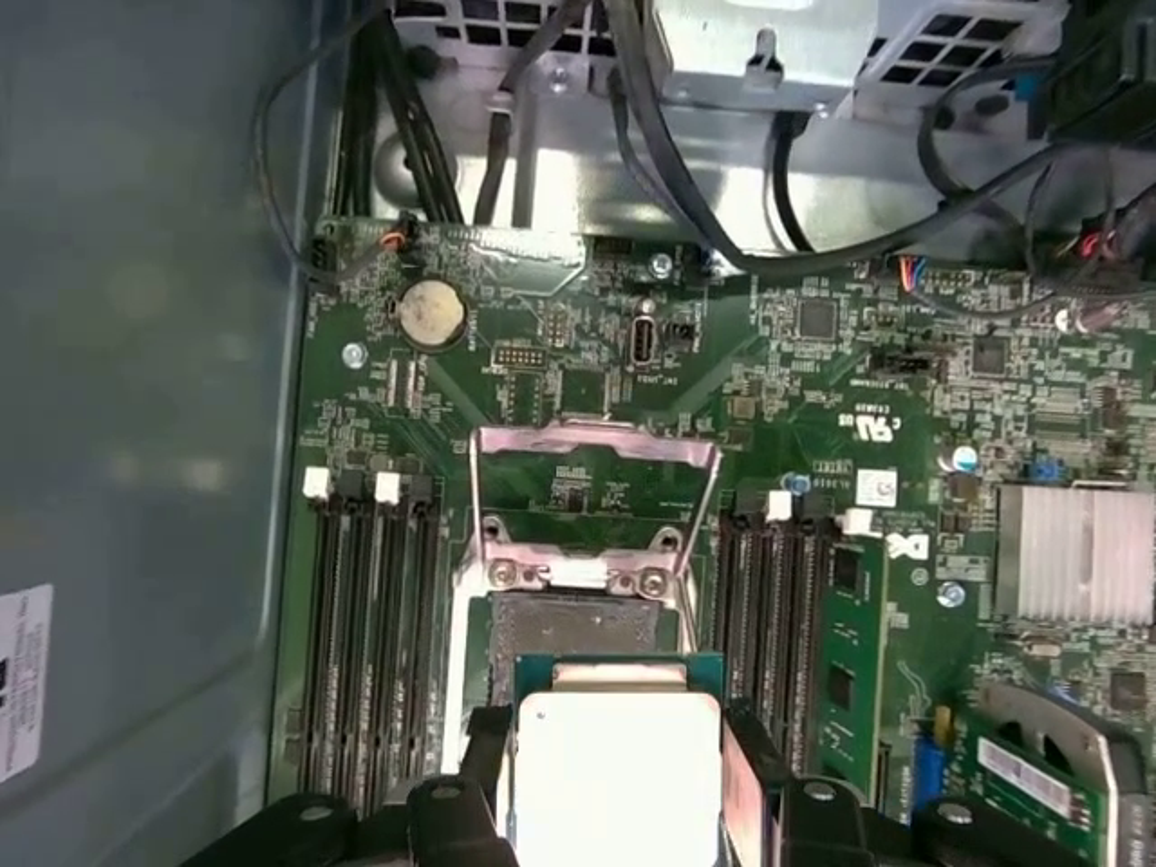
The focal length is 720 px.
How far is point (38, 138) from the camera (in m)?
0.11
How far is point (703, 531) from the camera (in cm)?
22.6
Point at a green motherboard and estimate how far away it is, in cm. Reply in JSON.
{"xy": [873, 425], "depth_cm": 23.0}
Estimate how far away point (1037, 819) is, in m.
0.17
